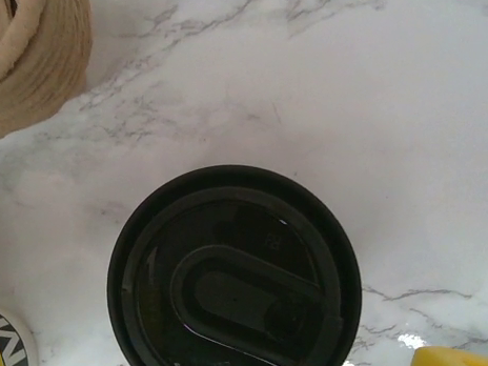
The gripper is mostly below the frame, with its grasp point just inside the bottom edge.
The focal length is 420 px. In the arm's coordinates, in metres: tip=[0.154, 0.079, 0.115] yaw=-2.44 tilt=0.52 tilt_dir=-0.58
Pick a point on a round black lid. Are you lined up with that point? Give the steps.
Round black lid: at (236, 279)
Spot straight below the gripper: (232, 312)
Gap right in the image ≈ 0.002 m
Gap up in the image ≈ 0.012 m
Image right, in the arm's axes = (cos(yaw), sin(yaw)) = (cos(-2.44), sin(-2.44)) = (-0.764, -0.645)
Image up, in the arm's axes = (-sin(yaw), cos(yaw)) = (0.645, -0.764)
Move = gap right · image right + gap up · image up = 0.002 · (-0.764, -0.645) + 0.012 · (0.645, -0.764) = (0.006, -0.010) m
Goal = tip + move = (0.154, 0.079) + (0.006, -0.010) = (0.160, 0.069) m
Length of the move = √(0.006² + (-0.010)²) = 0.012 m
Lined up (within 0.02 m)? 0.012 < 0.02, so yes
